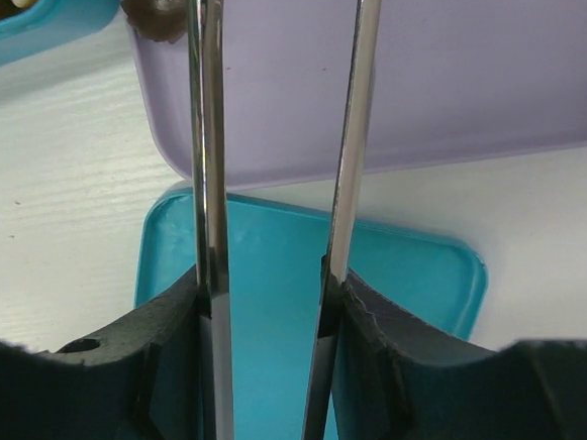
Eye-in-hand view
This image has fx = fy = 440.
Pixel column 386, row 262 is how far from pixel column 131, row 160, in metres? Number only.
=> 0.144
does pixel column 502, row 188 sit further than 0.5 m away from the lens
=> No.
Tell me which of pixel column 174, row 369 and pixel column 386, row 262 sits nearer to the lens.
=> pixel column 174, row 369
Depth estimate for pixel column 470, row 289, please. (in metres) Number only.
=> 0.249
